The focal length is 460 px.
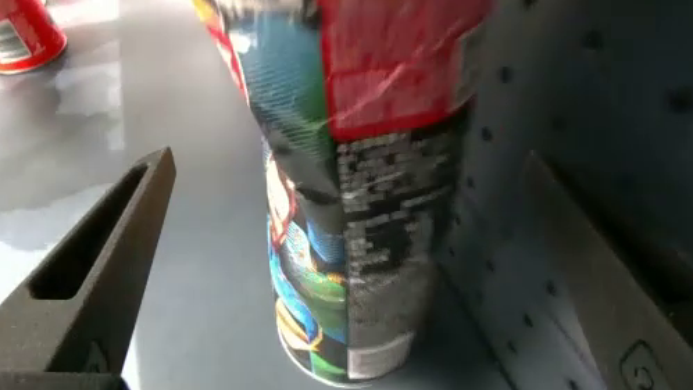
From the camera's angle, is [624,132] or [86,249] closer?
[86,249]

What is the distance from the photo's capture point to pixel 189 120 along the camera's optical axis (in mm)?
325

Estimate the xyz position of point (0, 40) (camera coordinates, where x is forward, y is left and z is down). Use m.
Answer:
(0.336, 0.274, -0.122)

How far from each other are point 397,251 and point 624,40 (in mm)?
71

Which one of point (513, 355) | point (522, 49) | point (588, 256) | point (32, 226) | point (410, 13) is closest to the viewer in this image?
point (410, 13)

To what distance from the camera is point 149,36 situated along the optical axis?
0.40 m

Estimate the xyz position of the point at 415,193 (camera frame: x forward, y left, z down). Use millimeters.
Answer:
(107, -16, 0)

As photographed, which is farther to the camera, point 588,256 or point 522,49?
point 522,49

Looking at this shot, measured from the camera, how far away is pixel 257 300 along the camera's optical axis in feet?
0.78

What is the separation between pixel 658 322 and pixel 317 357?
0.12 m

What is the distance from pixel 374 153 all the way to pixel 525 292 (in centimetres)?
10.6

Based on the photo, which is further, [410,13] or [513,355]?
[513,355]

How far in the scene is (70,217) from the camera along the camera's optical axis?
27.1 centimetres

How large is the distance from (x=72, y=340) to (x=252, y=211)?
20.7cm

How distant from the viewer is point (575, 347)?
151 mm

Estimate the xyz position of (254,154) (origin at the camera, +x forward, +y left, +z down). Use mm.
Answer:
(303, 62, -27)

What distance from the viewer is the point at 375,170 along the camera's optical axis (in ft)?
0.32

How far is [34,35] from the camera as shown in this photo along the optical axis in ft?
1.15

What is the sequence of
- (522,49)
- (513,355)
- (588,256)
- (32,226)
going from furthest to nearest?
(32,226) > (513,355) > (522,49) > (588,256)

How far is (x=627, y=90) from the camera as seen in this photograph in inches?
4.10

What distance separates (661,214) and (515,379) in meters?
0.11

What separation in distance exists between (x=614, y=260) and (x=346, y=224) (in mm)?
55

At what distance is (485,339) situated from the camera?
0.687 ft
